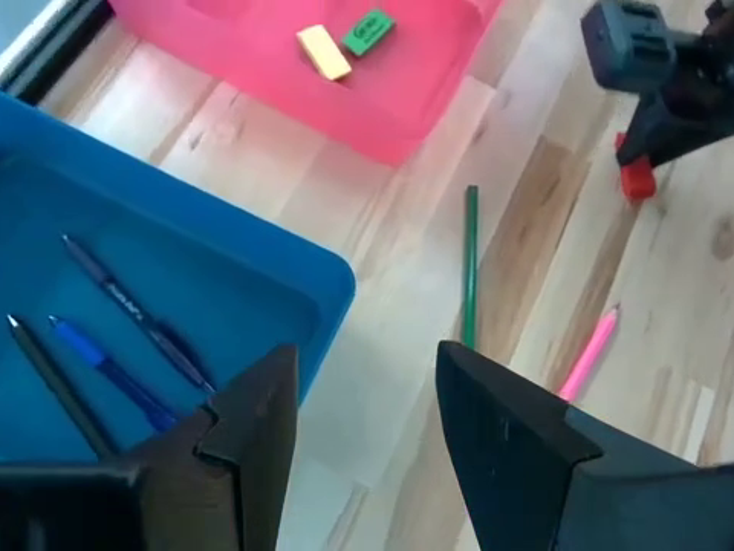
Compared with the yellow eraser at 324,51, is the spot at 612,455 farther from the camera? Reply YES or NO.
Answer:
NO
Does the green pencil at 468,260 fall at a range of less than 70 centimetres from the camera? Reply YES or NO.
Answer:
YES
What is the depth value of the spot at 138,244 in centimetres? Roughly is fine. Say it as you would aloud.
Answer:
thirty-one centimetres
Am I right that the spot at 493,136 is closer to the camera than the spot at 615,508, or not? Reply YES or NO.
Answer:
NO
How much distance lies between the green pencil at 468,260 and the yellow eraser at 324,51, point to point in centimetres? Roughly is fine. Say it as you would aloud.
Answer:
nineteen centimetres
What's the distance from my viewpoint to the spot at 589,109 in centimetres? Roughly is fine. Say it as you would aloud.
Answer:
forty centimetres
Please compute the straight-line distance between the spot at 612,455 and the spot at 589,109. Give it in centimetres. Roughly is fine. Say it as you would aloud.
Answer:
thirty-nine centimetres
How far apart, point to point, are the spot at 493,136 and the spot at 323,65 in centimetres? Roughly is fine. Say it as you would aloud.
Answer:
fourteen centimetres
